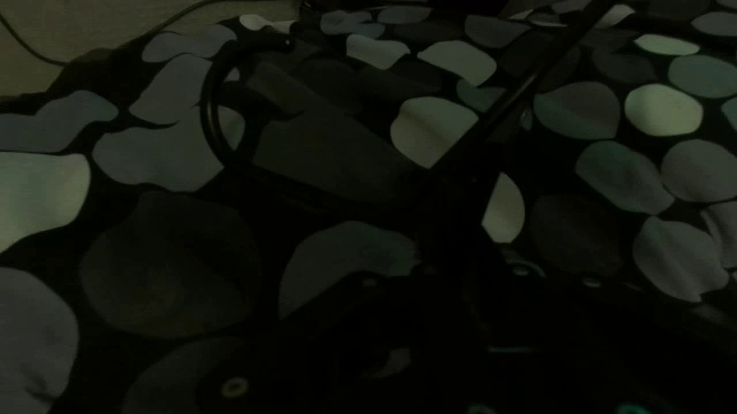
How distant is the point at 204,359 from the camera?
194 millimetres

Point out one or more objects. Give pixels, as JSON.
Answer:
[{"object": "black clothes hanger", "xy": [518, 89]}]

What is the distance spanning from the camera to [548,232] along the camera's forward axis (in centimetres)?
22.5

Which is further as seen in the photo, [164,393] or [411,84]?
[411,84]

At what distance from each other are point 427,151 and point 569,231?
88 mm

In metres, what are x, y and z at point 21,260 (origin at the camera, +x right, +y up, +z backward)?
(-0.157, -0.023, -0.190)

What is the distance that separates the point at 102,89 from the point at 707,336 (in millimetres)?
365

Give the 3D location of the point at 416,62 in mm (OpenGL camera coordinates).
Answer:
(31, 101, -291)

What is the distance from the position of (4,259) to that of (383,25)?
0.296 metres

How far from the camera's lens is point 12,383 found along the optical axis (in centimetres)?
17.7

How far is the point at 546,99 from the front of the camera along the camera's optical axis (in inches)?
10.84

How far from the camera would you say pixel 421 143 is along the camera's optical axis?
244 mm

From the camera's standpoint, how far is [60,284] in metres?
0.188

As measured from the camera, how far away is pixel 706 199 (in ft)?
0.789

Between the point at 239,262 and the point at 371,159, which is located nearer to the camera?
the point at 239,262

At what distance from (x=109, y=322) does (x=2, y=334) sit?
0.134 ft

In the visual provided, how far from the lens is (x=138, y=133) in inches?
9.86

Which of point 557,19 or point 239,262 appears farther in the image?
point 557,19
